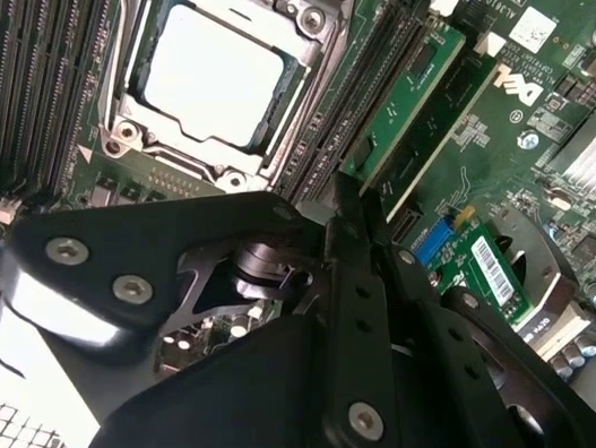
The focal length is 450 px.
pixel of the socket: <215, 63>
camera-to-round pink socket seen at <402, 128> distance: no round pink socket in this image
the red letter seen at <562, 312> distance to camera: not in this picture
